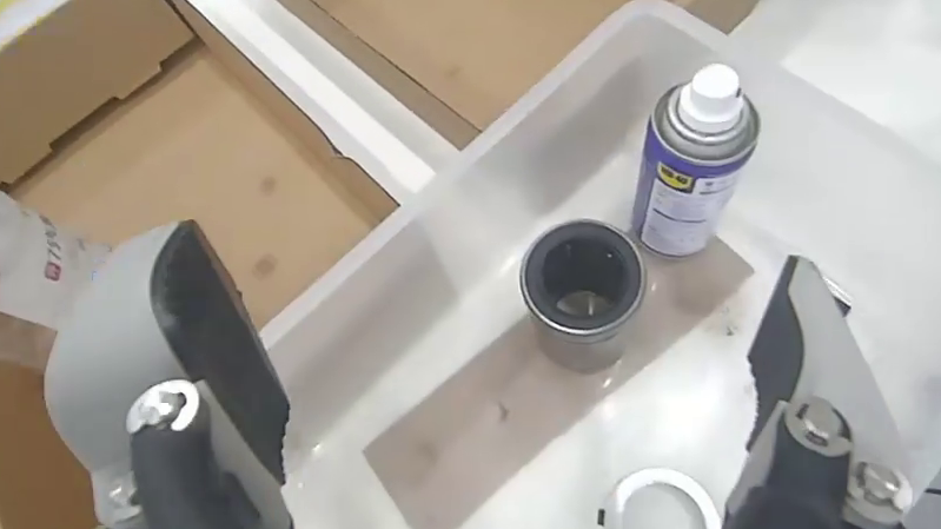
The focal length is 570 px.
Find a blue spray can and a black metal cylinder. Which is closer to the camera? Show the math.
Blue spray can: at (694, 159), depth ~ 22.0 cm
Black metal cylinder: at (581, 292), depth ~ 26.9 cm
Compare the depths: 22.0 < 26.9
Closer to the camera: blue spray can
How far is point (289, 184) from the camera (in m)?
0.359
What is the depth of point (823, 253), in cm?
28.9
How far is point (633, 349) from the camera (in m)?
0.286
